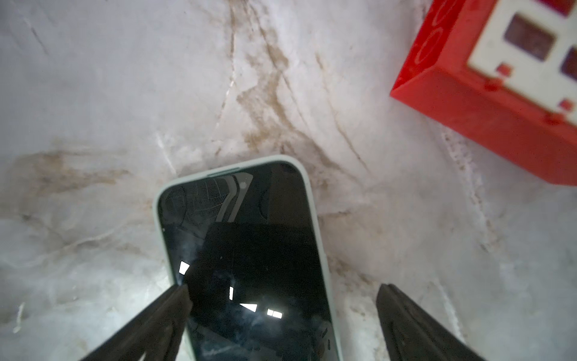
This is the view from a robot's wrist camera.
what is distance of the red box at (487,103) to the camera
From the viewpoint of this photo, the red box at (487,103) is 0.074 meters away.

Estimate how far from the lens the mint-cased phone at (249,265) is.
The mint-cased phone at (249,265) sits 0.097 meters from the camera.

0.044 meters — is the spot at (383,53) closer than that to the camera?
no

